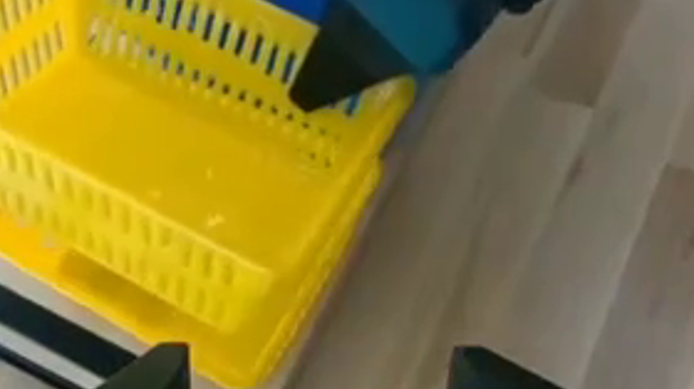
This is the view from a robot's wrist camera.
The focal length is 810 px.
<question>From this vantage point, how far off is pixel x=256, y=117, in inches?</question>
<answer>14.7 in</answer>
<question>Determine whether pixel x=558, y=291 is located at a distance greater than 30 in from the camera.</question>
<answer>No</answer>
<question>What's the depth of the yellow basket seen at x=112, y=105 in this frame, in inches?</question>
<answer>14.8 in</answer>
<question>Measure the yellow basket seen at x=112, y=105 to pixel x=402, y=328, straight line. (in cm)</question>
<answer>18.2 cm</answer>
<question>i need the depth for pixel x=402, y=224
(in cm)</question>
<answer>44.0 cm</answer>
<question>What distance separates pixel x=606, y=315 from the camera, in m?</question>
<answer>0.407 m</answer>
